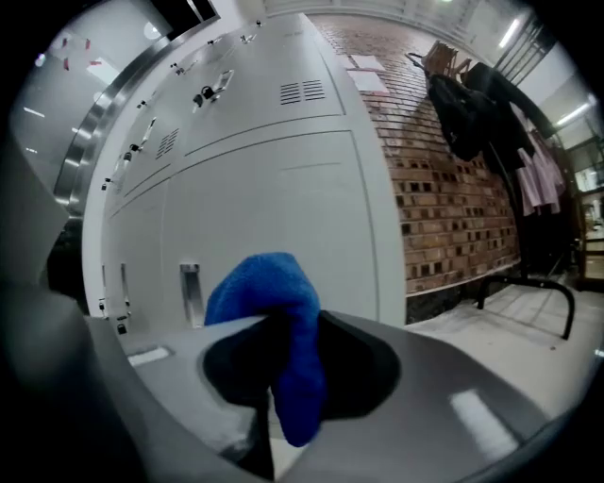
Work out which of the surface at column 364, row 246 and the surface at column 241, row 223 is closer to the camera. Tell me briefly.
Going with the surface at column 364, row 246.

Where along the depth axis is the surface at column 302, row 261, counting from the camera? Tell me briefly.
It's about 13.7 centimeters away.

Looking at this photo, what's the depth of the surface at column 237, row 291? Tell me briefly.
Its depth is about 8.4 centimeters.

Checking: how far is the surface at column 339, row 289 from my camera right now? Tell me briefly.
About 13.0 centimeters from the camera.

